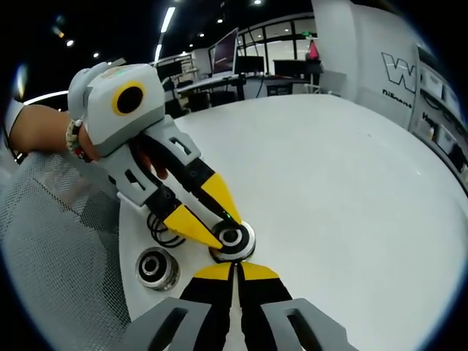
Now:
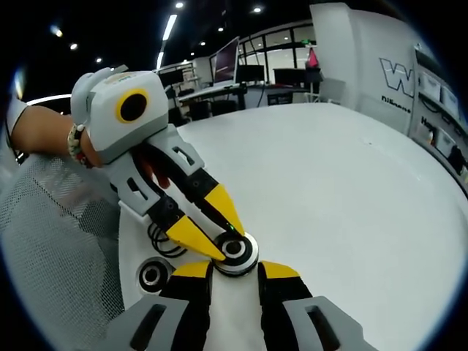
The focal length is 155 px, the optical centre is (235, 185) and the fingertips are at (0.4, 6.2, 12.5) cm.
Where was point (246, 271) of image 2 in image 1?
[242, 259]
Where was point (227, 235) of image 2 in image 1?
[224, 223]
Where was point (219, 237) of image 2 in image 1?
[217, 226]
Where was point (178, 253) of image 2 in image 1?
[176, 243]
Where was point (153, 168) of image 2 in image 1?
[151, 159]
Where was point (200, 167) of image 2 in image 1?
[197, 156]
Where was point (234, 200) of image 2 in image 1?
[231, 189]
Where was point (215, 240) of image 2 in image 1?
[212, 228]
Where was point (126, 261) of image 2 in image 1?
[126, 253]
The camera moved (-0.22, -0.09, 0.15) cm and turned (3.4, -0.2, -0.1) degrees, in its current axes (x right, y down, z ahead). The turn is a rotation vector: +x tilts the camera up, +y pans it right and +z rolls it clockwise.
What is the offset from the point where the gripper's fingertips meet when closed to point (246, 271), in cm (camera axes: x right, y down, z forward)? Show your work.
Same point in image 1: (242, 259)
Lens distortion: too large to triangulate
Estimated depth ≈ 11.5 cm
Right of the camera ≈ 0.8 cm
Down from the camera ≈ 7.1 cm
From the fingertips = (right, down, depth) - fingertips = (0.8, 7.1, 11.5) - (0.4, 6.2, 12.5) = (0.4, 0.9, -1.0) cm
Between the fingers? yes
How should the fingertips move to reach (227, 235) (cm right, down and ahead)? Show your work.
Same point in image 1: (224, 223)
Lens distortion: small
Corrected for the turn = (224, 223) rotated by (-3.4, 0.2, 0.1) degrees = (224, 233)
Disparity in x = 224 - 227 = -3 px, too small to triangulate
Estimated depth ≈ 13.4 cm
Right of the camera = (x - centre x) · depth / focal length = (227 - 235) · 13.4 / 155 = -0.7 cm
Down from the camera = (y - centre y) · depth / focal length = (235 - 185) · 13.4 / 155 = 4.3 cm
From the fingertips = (right, down, depth) - fingertips = (-0.7, 4.3, 13.4) - (0.4, 6.2, 12.5) = (-1.1, -1.9, 0.9) cm
Between the fingers? maybe
